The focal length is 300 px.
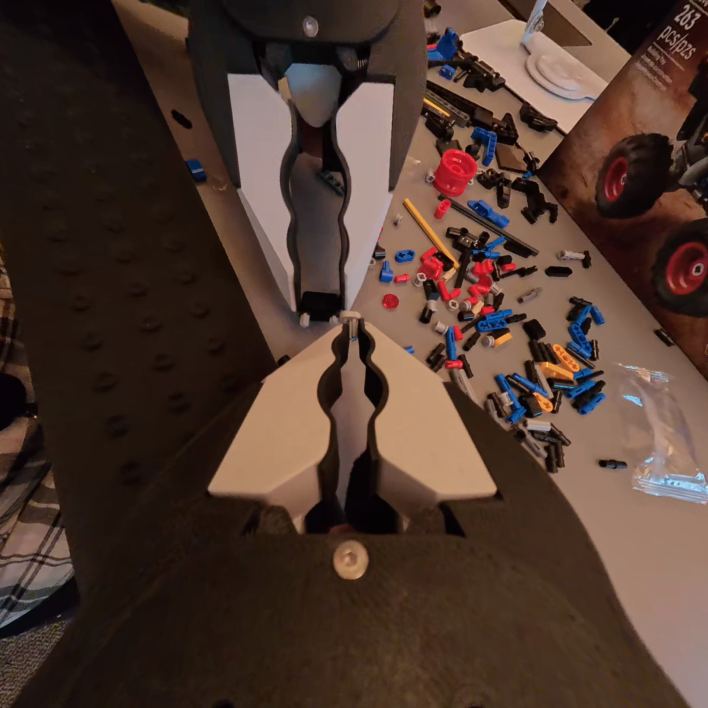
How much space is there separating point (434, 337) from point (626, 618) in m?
0.162

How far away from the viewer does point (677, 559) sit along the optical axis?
176mm

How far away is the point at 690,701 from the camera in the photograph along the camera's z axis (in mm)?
149

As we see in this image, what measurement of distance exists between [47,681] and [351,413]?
0.446 ft

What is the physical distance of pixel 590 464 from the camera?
7.39 inches

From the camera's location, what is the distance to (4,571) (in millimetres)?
197

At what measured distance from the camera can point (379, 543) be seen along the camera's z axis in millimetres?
52

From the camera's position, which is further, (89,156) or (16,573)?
(16,573)

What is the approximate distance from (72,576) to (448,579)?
344 mm

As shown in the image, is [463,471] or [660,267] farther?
[660,267]

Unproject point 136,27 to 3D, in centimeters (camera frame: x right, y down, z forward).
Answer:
(-18.4, -27.6, 25.1)

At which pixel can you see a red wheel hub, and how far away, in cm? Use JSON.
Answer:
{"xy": [455, 170], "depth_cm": 25.0}

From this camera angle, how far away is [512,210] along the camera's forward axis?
10.44 inches

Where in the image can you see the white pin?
[349, 317]

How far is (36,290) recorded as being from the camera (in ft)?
0.463

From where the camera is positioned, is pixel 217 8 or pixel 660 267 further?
pixel 660 267

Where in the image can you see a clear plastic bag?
(666, 433)

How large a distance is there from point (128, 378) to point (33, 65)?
0.226 meters

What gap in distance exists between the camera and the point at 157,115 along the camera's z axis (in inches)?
7.94

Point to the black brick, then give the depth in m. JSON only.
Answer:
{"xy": [320, 304], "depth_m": 0.167}

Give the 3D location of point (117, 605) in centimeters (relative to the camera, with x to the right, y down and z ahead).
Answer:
(-3.8, 4.0, 4.7)
